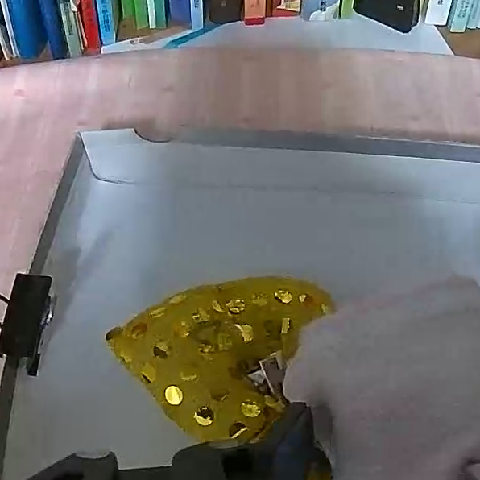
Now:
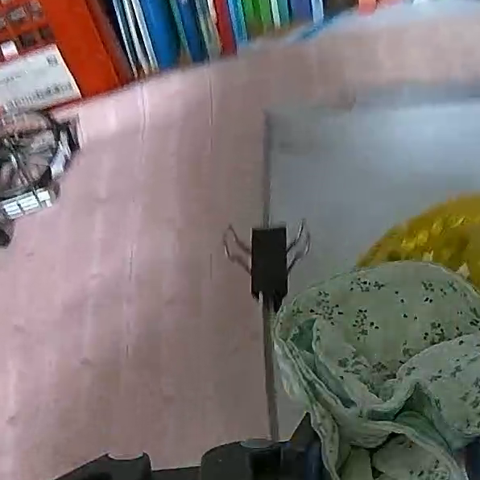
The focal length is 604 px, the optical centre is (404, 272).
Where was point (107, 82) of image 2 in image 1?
out of view
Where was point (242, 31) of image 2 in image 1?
[110, 30]
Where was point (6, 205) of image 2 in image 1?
out of view
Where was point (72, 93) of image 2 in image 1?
out of view
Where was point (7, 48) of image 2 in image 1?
out of view
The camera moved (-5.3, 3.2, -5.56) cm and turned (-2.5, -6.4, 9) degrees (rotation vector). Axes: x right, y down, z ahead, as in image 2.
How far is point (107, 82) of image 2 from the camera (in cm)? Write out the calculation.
In image 1: out of view, so can't triangulate
Depth ≈ 34.0 cm
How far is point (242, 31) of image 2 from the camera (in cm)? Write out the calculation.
In image 1: (110, 30)
Lens distortion: too large to triangulate
Depth ≈ 37.9 cm
